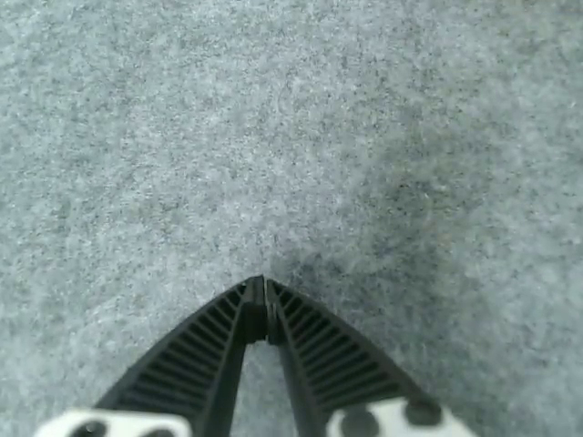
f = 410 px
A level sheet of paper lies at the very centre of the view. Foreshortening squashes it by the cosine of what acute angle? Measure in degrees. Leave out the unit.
16
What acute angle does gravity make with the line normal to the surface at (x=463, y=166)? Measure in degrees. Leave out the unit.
0
